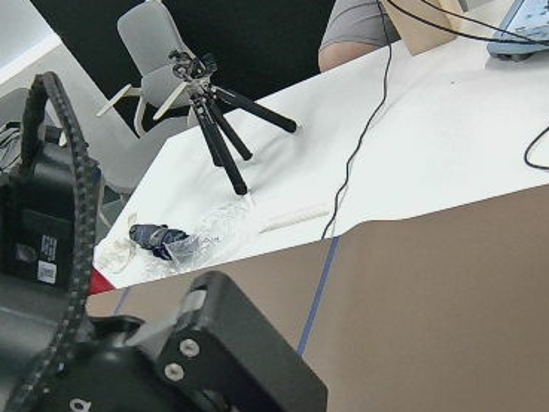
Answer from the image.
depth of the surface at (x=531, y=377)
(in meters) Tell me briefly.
Estimated at 0.572 metres.

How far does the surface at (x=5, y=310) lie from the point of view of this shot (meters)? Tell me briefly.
Estimated at 0.219 metres.

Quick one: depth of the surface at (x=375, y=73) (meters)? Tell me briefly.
1.398 metres from the camera.

